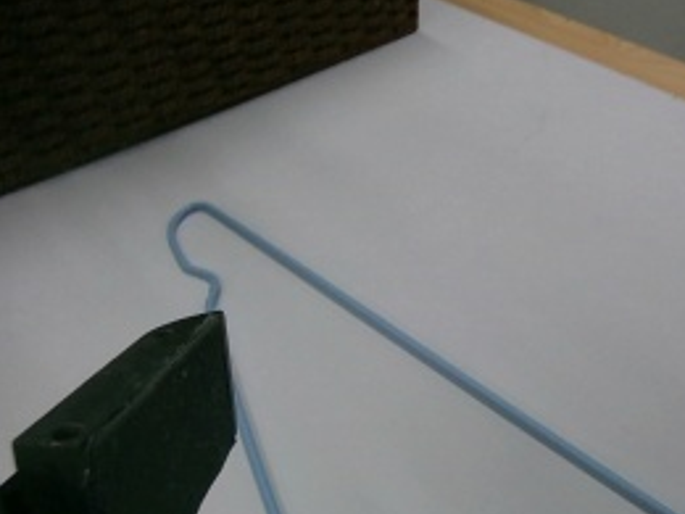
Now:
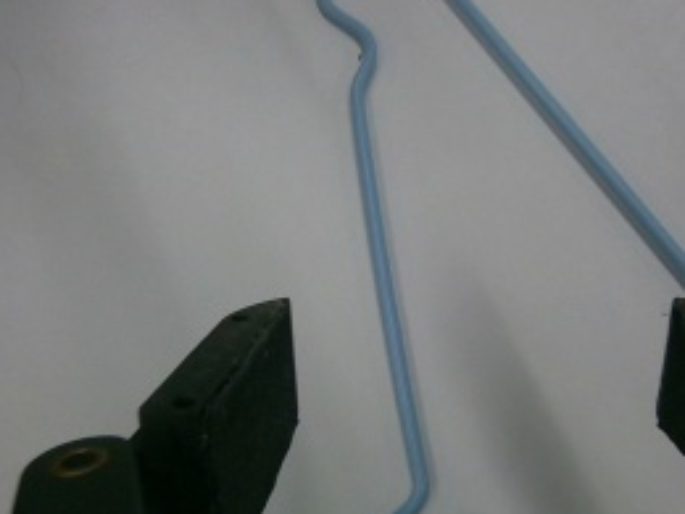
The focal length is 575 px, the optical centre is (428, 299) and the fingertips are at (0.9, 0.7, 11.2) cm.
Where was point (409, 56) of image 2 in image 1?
[247, 286]
